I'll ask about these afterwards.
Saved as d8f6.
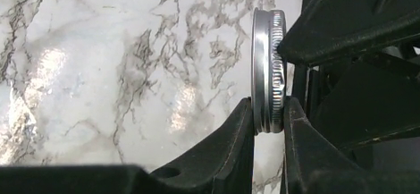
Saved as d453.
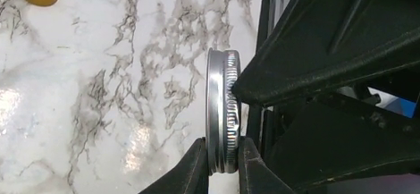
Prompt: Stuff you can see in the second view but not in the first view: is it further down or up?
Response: Up

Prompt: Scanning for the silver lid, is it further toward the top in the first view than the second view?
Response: Yes

